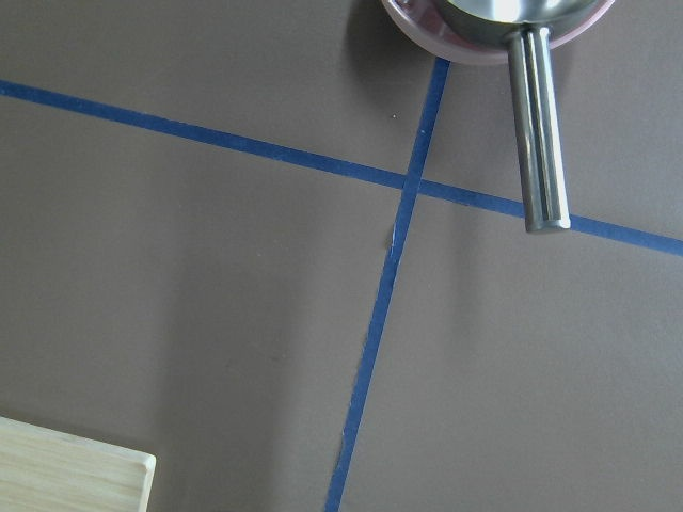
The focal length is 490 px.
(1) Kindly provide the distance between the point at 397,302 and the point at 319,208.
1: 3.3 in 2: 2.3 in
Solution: 1
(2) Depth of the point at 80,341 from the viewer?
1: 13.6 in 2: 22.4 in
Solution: 1
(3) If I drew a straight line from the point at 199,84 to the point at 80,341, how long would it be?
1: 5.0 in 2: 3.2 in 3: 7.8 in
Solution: 3
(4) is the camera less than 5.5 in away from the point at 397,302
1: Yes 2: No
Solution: 2
